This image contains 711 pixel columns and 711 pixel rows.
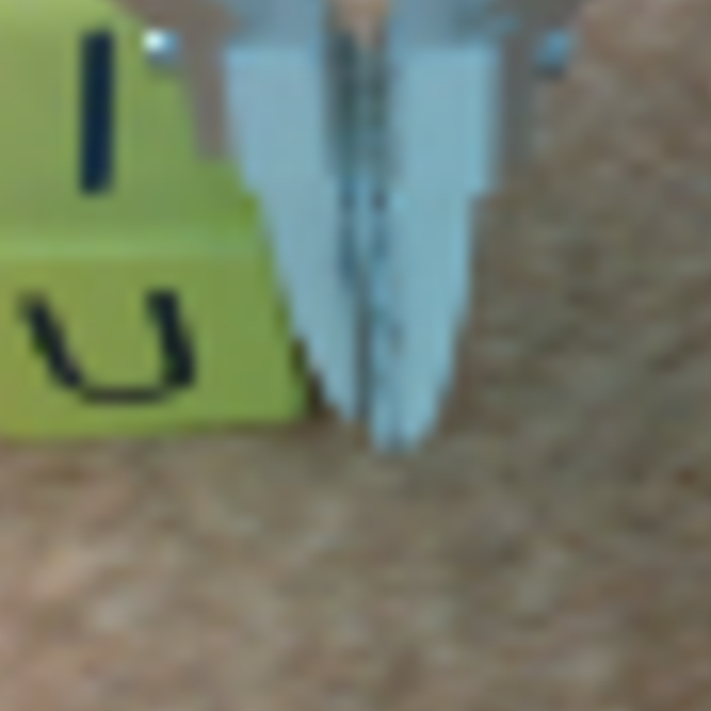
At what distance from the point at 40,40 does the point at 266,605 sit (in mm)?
60

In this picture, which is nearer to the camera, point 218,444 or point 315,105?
point 315,105

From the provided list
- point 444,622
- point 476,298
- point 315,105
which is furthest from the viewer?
point 476,298

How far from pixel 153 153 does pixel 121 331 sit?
22 mm

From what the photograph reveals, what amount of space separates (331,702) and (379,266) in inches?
1.78

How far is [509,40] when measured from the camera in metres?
0.146

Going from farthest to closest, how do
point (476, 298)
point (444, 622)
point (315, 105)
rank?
point (476, 298)
point (444, 622)
point (315, 105)

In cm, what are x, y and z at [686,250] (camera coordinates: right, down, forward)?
(3.8, -1.2, 19.3)

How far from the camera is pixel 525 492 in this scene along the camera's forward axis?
7.01 inches

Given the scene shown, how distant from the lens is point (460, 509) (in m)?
0.177

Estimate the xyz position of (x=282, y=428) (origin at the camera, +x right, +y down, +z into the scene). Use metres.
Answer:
(-0.008, 0.008, 0.182)

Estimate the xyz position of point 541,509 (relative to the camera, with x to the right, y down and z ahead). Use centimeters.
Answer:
(1.9, 1.6, 17.7)

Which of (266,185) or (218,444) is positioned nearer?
(266,185)

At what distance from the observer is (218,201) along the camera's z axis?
0.169 meters

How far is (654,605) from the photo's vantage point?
171 millimetres

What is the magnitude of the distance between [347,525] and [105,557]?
2.5 centimetres

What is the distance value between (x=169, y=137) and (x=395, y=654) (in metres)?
0.055

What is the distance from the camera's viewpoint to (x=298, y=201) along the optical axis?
161 mm

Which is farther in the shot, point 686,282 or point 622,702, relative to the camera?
point 686,282

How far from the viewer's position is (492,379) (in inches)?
7.28

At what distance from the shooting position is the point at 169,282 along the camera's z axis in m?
0.173

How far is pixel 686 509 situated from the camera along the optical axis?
177 mm
